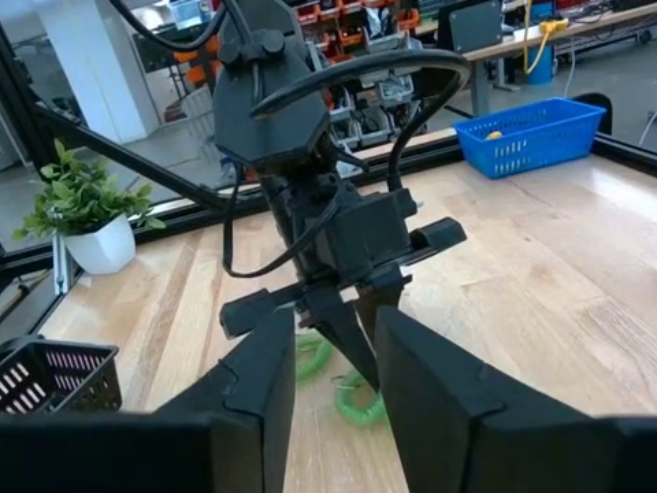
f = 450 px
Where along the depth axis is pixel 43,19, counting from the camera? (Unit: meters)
4.170 m

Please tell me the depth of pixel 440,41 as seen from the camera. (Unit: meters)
2.227 m

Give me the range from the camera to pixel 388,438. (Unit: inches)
11.0 in

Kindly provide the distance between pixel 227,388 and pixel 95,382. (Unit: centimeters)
31.1 cm

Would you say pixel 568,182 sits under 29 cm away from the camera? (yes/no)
no

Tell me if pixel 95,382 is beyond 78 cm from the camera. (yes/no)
no

